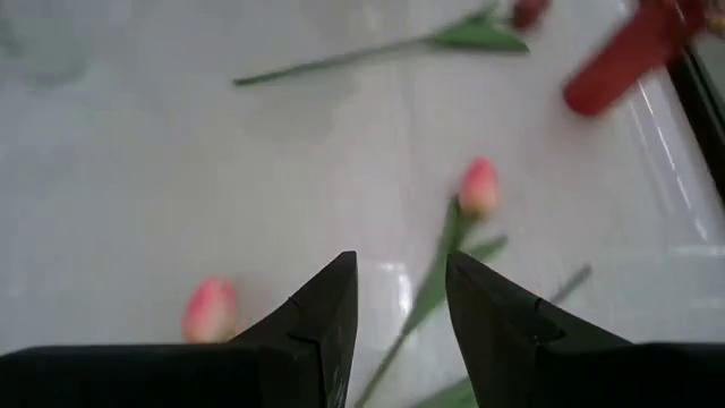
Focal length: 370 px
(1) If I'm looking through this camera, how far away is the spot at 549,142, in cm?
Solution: 34.7 cm
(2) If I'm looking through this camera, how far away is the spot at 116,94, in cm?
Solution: 31.2 cm
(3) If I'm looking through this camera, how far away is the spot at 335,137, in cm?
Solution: 32.1 cm
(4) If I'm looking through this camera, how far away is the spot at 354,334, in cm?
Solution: 9.2 cm
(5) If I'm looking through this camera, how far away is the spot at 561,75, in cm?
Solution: 38.0 cm
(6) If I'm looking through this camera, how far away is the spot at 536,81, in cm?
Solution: 37.2 cm
